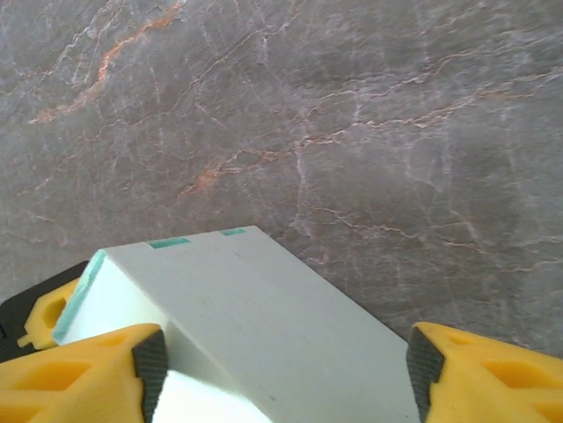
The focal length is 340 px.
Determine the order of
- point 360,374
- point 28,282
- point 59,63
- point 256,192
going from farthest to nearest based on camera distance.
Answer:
point 28,282
point 59,63
point 256,192
point 360,374

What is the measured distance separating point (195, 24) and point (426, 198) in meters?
0.16

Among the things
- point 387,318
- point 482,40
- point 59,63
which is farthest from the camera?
point 59,63

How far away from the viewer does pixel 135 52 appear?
220 millimetres

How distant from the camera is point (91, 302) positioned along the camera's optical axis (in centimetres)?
11.0

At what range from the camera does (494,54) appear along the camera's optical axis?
137 mm

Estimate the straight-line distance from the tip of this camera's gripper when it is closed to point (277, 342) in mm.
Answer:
18

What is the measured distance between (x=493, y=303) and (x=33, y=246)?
1.139 ft

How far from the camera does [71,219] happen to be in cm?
27.1

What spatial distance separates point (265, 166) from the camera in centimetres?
18.9

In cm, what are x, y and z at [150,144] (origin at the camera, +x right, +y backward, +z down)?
(-8.8, -22.4, -4.2)

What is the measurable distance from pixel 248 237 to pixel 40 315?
0.306 feet

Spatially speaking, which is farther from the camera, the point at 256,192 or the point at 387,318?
the point at 256,192

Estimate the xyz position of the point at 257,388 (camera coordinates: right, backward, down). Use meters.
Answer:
(-0.007, -0.088, 0.046)

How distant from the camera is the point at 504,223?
0.14m

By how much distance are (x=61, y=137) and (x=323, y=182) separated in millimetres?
217

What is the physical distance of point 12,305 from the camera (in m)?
0.14

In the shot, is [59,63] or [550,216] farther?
[59,63]

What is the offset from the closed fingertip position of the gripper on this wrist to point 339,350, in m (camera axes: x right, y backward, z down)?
(0.020, -0.032, 0.017)

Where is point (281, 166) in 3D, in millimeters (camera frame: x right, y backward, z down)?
(-2, -184, -23)

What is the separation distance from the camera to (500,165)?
0.14 m

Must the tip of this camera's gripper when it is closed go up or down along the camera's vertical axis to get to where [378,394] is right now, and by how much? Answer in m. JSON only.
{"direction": "down", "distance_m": 0.026}

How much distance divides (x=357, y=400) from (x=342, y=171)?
10.1 centimetres

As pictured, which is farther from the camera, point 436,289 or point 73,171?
point 73,171

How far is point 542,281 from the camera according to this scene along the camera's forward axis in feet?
0.46

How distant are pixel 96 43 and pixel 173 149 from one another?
99 mm

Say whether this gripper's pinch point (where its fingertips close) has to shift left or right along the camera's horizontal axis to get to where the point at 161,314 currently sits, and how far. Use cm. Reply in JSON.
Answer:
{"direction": "left", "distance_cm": 3.5}
